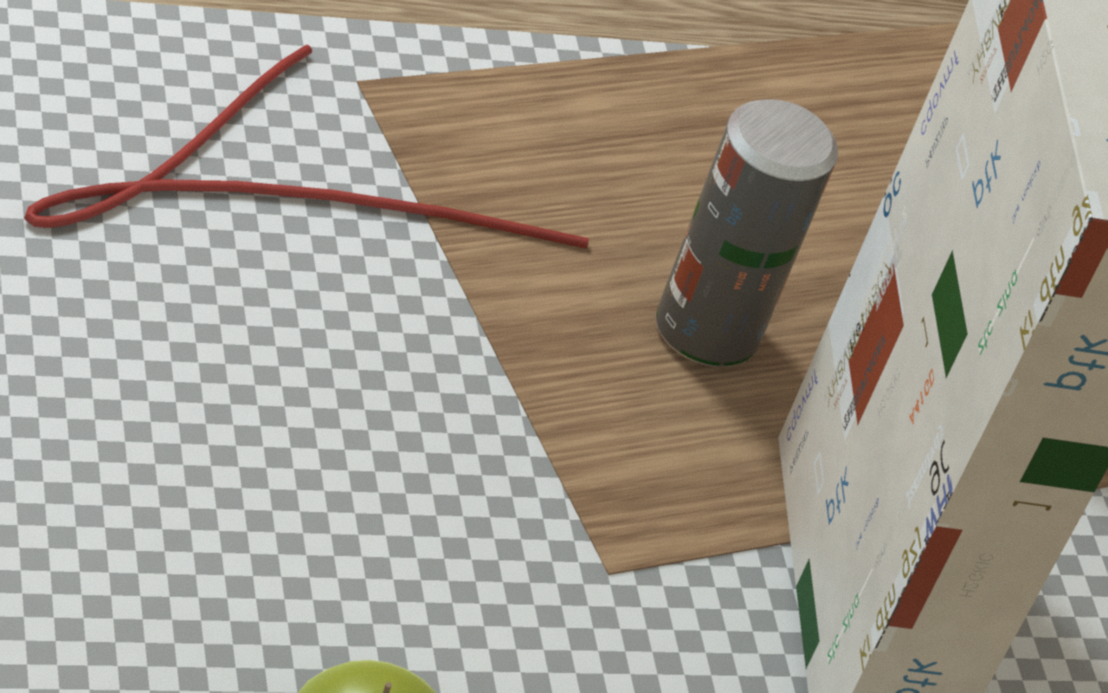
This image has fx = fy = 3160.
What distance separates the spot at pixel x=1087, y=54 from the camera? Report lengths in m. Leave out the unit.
1.21
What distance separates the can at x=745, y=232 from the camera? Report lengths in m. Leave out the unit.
1.46
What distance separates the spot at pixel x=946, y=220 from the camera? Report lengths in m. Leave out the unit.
1.30
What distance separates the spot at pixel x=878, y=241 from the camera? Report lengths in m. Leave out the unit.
1.39
